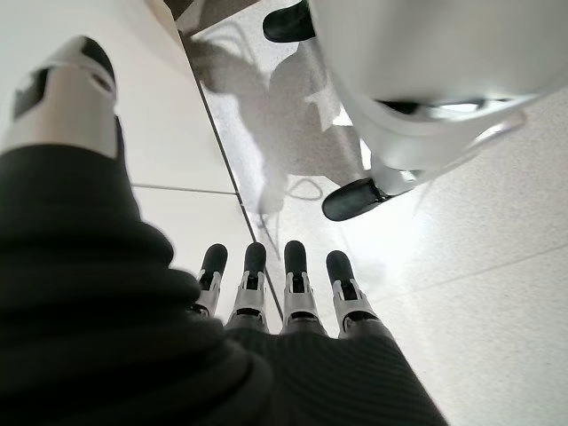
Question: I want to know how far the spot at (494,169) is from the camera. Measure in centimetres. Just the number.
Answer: 42.5

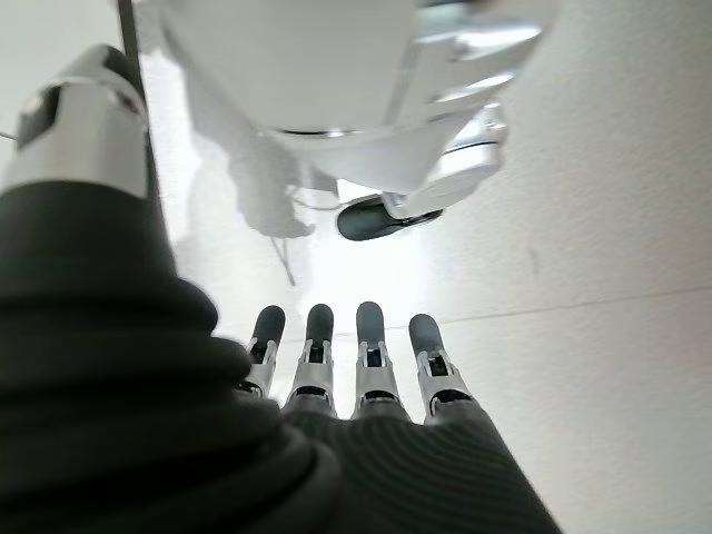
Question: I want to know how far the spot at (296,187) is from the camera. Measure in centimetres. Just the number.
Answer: 49.7

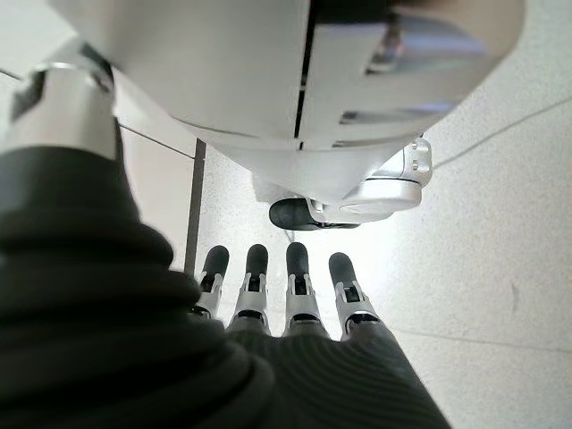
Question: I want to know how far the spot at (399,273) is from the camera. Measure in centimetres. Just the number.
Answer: 46.4

